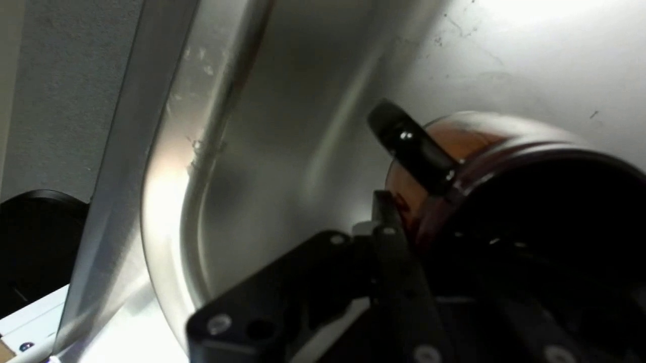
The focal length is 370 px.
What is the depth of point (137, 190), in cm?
21.1
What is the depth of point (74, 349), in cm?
28.8
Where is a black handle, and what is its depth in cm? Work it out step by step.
Pixel: (414, 146)
Opposite edges: (398, 162), (427, 133)
Span in the image = √((427 − 398)² + (162 − 133)²) = 41 px
Actual span ≈ 1.5 cm
Depth = focal length × actual span ÷ span in the image = 370 × 1.5 ÷ 41 = 13.5 cm
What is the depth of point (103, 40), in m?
1.26
